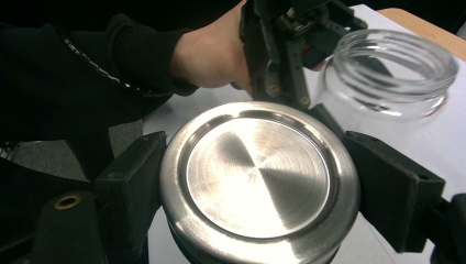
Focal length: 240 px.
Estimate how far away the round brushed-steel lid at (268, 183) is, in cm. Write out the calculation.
Real size: about 6.3 cm
Endpoints: (161, 183), (358, 183)
Size in the image = 358 - 161 = 197 px
Distance from the camera = focal length * real size / size in the image = 240 * 6.3 / 197 = 7.7 cm
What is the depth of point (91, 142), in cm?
45.4
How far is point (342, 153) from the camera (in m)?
0.081
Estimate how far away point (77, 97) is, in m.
0.262
